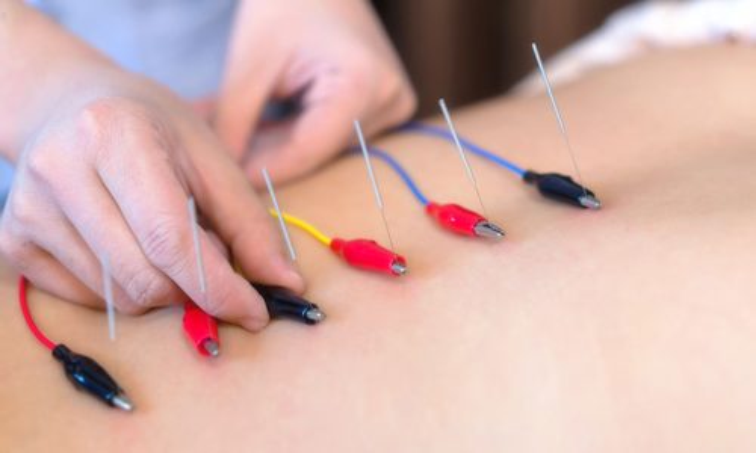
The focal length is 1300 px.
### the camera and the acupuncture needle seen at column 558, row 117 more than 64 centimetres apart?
No

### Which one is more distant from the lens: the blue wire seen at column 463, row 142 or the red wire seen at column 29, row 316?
The blue wire

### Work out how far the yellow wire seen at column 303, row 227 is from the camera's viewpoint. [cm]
46.2 centimetres

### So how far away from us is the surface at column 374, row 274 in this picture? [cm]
43.0 centimetres

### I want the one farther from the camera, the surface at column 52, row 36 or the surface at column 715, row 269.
The surface at column 52, row 36

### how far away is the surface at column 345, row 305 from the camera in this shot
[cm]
42.0 centimetres

